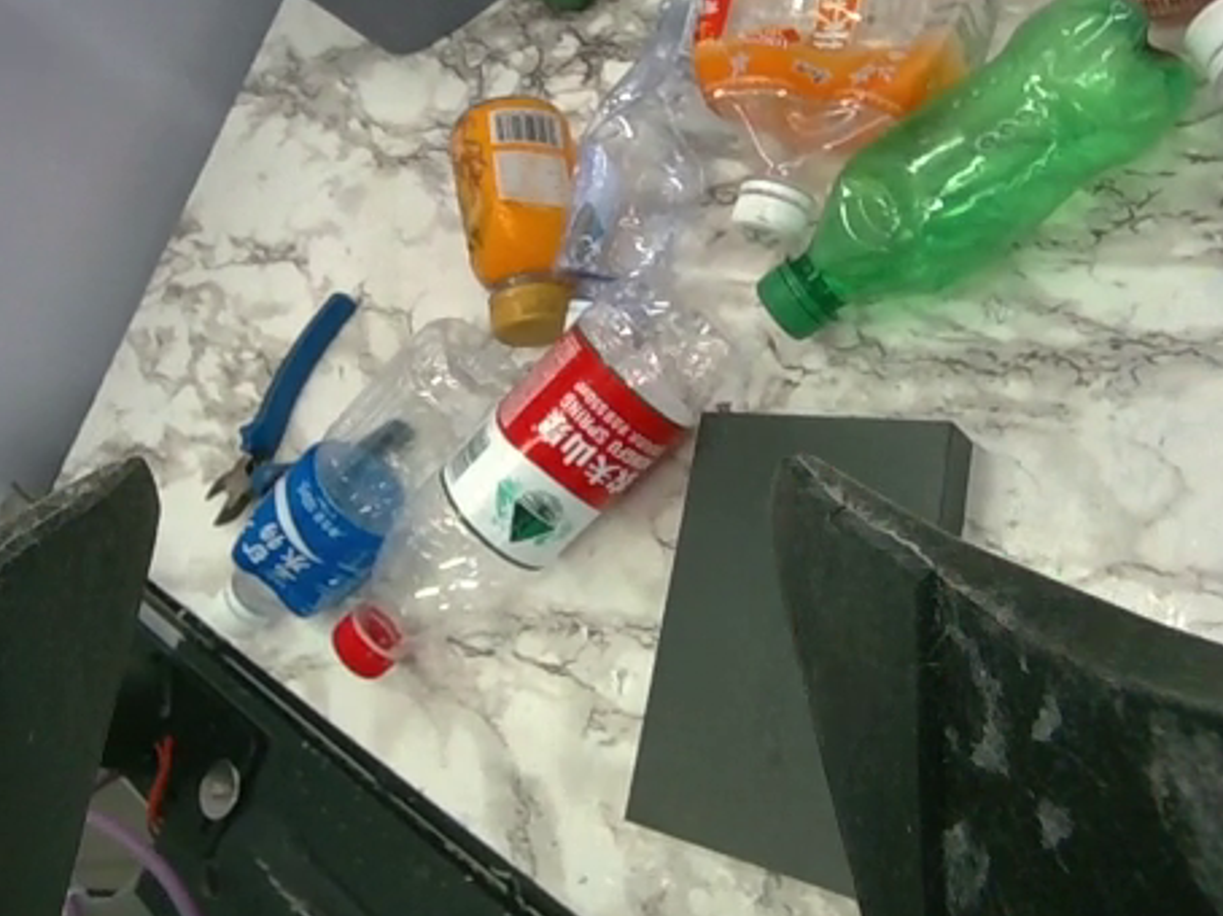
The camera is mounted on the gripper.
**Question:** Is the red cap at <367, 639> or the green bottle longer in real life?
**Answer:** The green bottle

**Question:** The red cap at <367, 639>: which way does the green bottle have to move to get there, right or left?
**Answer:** Left

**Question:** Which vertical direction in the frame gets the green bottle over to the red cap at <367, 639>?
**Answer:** Down

